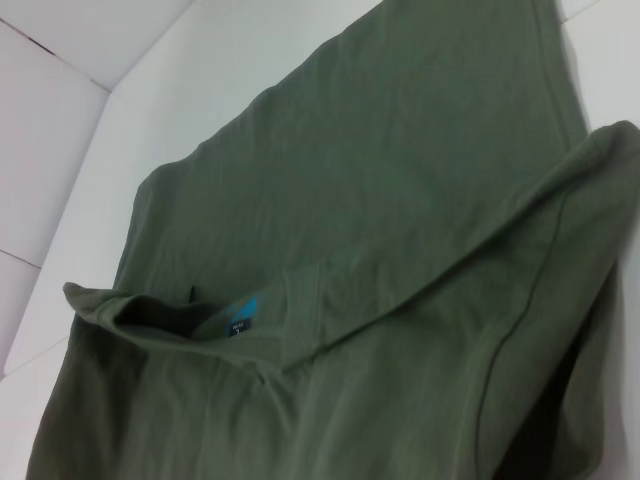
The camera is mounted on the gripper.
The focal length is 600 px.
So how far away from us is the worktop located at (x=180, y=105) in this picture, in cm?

Roughly 81 centimetres.

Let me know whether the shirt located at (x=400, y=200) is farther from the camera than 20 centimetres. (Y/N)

Y.

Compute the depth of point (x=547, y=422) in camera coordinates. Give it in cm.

Roughly 24 centimetres.

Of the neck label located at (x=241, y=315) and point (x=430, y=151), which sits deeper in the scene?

The neck label located at (x=241, y=315).

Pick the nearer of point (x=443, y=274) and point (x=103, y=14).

Point (x=443, y=274).

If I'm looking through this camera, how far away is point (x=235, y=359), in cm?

Roughly 42 centimetres.

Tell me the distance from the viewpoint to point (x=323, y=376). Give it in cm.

Roughly 34 centimetres.

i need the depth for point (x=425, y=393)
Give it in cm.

Roughly 28 centimetres.

